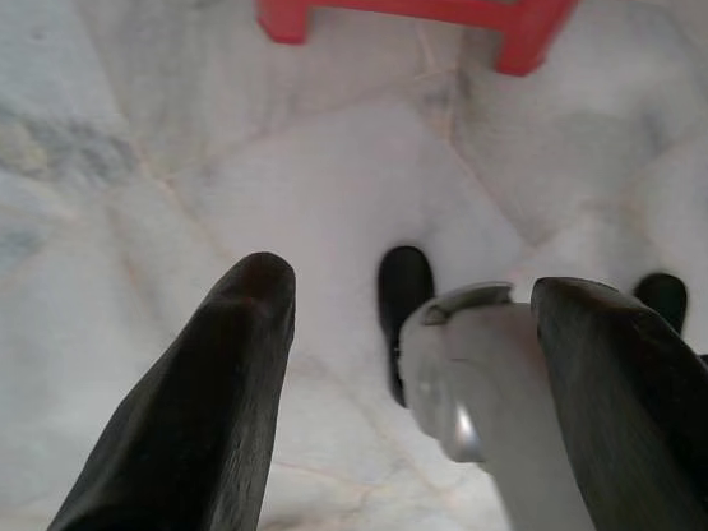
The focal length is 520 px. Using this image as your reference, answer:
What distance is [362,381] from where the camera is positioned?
65.0cm

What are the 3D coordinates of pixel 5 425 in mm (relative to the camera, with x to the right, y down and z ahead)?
(-436, 201, 672)

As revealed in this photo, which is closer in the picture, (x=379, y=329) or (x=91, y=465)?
(x=91, y=465)

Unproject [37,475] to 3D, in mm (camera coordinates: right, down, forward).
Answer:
(-399, 265, 676)

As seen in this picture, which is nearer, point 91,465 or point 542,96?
point 91,465

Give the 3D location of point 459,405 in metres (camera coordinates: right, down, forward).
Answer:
(0.058, 0.076, 0.282)

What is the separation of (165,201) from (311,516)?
0.434m

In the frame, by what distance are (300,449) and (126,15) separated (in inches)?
22.48

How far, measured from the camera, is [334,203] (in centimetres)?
63.8

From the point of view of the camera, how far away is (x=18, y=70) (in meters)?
0.638

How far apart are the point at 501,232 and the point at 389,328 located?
0.183 metres

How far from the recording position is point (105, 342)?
0.659 m

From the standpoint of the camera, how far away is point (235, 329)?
0.072 meters

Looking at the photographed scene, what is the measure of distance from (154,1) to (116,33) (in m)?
0.060

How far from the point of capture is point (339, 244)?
2.103 ft

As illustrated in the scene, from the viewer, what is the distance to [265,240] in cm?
64.2

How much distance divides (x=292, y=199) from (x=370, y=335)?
19.2cm

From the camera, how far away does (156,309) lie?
0.654m

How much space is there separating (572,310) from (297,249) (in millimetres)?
569

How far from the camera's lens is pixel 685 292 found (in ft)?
2.078
